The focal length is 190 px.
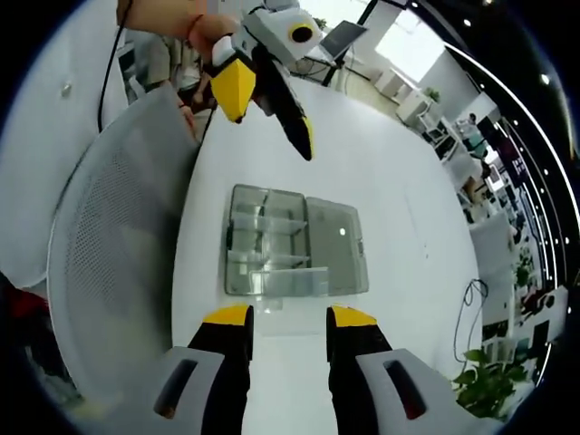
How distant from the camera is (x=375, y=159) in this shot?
0.528 meters

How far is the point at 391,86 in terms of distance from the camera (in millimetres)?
3191

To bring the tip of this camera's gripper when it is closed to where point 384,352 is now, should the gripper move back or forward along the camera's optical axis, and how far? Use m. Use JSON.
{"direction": "back", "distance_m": 0.071}

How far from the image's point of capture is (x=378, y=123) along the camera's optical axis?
0.678m

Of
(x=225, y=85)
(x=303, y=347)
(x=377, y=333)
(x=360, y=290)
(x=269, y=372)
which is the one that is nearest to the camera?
(x=377, y=333)

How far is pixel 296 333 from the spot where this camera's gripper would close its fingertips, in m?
0.171

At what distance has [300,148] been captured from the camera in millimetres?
202

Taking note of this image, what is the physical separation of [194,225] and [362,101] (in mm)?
3428

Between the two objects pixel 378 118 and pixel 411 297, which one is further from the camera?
pixel 378 118

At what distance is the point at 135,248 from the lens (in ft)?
0.635

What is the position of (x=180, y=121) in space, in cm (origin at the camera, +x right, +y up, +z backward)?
(-19.2, 17.4, -26.2)

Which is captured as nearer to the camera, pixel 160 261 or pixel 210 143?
pixel 160 261

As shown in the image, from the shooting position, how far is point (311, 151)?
202mm

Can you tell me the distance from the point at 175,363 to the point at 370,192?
48.5 centimetres

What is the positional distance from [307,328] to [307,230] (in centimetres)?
15.5

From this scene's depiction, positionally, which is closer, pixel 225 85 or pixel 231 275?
pixel 225 85

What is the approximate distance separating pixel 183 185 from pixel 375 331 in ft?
1.152

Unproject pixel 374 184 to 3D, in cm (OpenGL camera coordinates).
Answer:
(22.3, 9.9, -46.9)

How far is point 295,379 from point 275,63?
42.4cm

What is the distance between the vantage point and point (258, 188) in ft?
0.944

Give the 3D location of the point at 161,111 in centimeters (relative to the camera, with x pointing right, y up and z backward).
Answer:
(-20.0, 17.2, -21.0)

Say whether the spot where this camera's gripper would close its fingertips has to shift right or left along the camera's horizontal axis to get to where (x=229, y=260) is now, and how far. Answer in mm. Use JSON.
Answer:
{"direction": "left", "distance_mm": 81}

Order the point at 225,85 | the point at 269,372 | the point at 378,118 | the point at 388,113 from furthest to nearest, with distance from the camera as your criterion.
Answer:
the point at 388,113 > the point at 378,118 > the point at 269,372 > the point at 225,85

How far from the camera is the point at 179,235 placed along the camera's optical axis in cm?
25.9

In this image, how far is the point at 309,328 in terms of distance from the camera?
10.47 inches

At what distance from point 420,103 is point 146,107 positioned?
398.3cm

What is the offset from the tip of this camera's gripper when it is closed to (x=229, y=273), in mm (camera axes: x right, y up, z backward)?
(-80, -2, -99)
